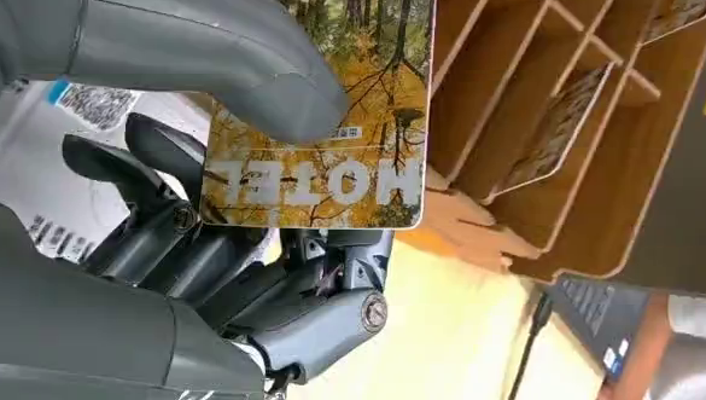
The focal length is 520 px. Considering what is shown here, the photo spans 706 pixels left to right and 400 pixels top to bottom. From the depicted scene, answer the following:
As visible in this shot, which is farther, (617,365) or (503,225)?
(617,365)

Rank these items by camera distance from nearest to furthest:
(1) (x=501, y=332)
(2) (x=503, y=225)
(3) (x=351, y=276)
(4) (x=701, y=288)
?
1. (3) (x=351, y=276)
2. (2) (x=503, y=225)
3. (4) (x=701, y=288)
4. (1) (x=501, y=332)

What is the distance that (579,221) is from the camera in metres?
0.259

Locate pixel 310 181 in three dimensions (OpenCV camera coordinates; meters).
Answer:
(-0.010, -0.004, 0.125)

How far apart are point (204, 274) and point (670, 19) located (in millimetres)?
249

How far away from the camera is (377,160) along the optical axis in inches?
4.79

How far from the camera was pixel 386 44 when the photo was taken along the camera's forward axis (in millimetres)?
125

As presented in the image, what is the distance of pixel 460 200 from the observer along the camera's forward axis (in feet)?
0.722

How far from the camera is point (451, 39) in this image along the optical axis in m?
0.230

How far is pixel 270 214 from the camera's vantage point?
0.127 meters

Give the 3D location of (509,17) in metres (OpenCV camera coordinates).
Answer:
(0.076, -0.088, 0.252)

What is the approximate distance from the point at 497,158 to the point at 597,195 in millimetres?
67

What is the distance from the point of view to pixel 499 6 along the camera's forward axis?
0.259 m

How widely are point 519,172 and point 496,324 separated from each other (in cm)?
26.1

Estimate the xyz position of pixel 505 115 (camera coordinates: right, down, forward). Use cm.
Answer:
(7.1, -4.0, 24.6)

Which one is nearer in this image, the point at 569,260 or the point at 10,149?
the point at 10,149

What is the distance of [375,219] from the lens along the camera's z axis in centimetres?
12.0

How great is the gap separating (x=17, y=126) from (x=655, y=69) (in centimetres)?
29.6

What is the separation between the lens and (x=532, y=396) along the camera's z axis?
49.8 centimetres

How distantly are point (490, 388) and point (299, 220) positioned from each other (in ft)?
1.261

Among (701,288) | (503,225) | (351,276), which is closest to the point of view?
(351,276)

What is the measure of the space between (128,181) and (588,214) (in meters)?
0.211

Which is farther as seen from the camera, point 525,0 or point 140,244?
point 525,0
